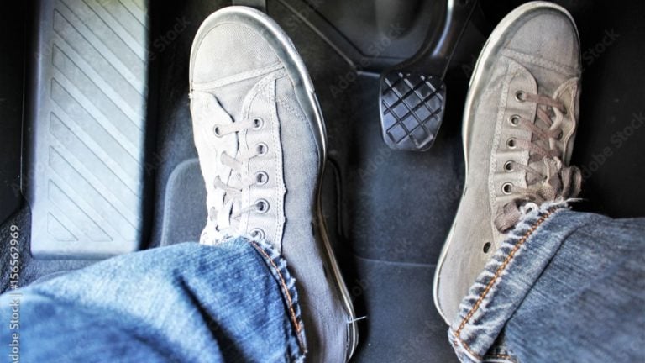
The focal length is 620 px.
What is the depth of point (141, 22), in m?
0.54
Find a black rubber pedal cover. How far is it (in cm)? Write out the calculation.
Position in the image: (411, 109)
Endpoints: (408, 149), (414, 72)
Size in pixels = √((414 − 408)² + (149 − 72)²) = 77 px
Real size ≈ 6.4 cm
Depth = focal length × real size / size in pixels = 620 × 6.4 / 77 = 51.5 cm
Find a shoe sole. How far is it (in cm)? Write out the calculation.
Position in the image: (312, 117)
Endpoints: (252, 8), (355, 349)
Size in pixels = √((355 − 252)² + (349 − 8)²) = 356 px
Real size ≈ 28.8 cm
Depth = focal length × real size / size in pixels = 620 × 28.8 / 356 = 50.2 cm
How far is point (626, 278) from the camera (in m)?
0.35
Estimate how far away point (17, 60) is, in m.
0.53
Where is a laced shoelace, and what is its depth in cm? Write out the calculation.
Position in the image: (538, 151)
Endpoints: (511, 227), (550, 97)
Size in pixels = √((550 − 511)² + (227 − 97)²) = 136 px
Real size ≈ 10.5 cm
Depth = focal length × real size / size in pixels = 620 × 10.5 / 136 = 47.9 cm
